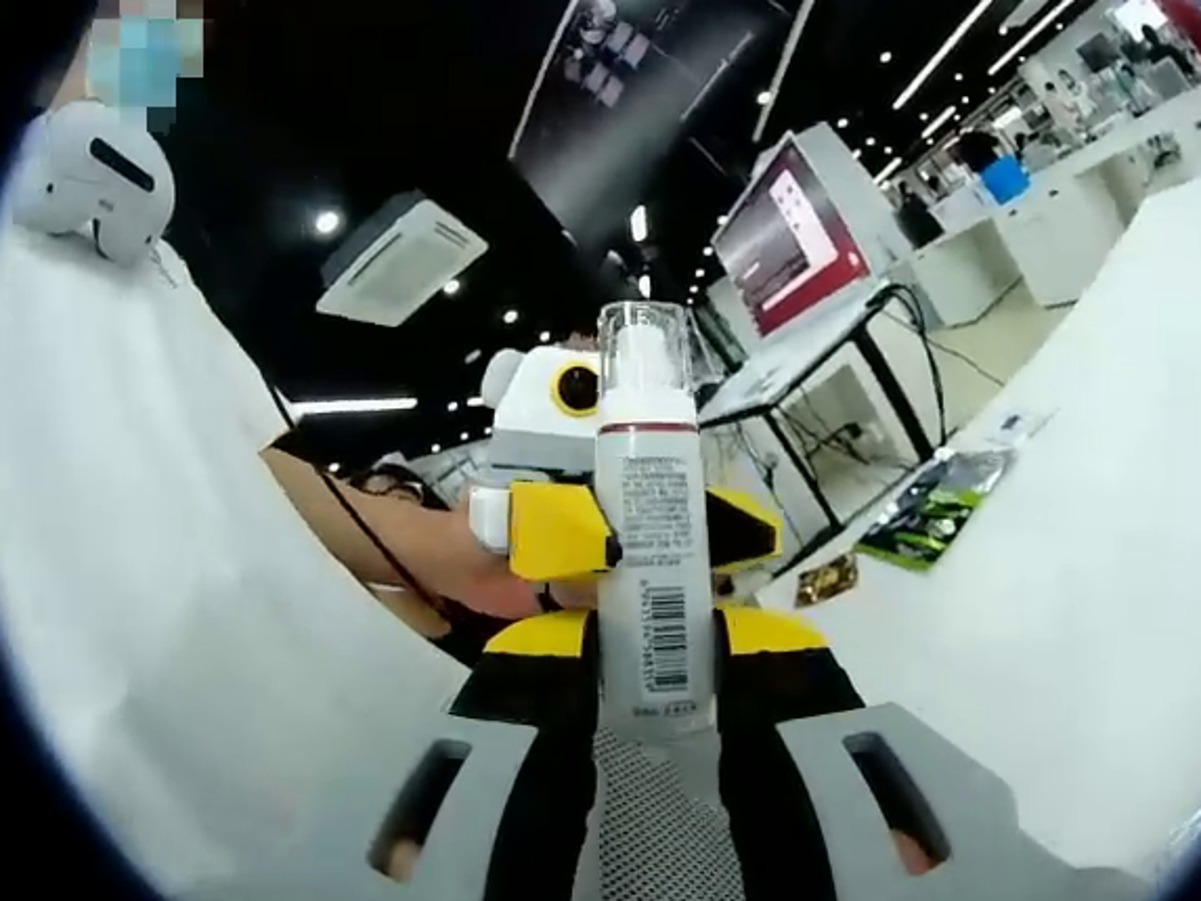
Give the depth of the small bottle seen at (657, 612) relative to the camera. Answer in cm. 9.7 cm.
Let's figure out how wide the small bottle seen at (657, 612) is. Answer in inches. 0.9 in.
